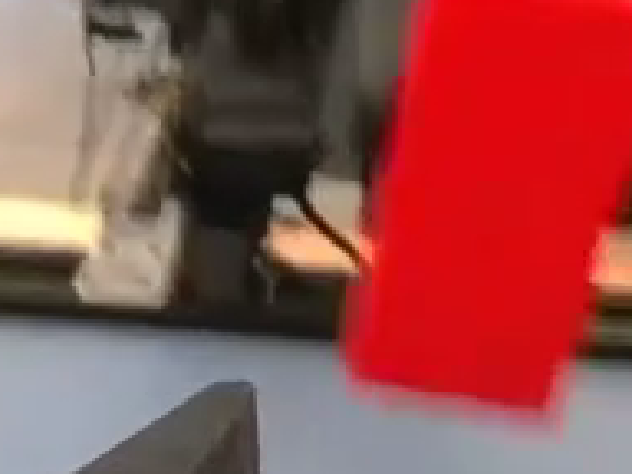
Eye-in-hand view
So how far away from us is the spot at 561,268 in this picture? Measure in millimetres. Approx. 138mm
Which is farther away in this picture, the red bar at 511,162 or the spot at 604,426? The spot at 604,426
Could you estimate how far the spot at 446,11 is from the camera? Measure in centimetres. Approx. 12.8cm
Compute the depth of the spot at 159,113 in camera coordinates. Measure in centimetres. Approx. 63.1cm
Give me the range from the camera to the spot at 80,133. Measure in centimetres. Approx. 334.7cm
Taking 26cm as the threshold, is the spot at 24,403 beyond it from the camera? Yes
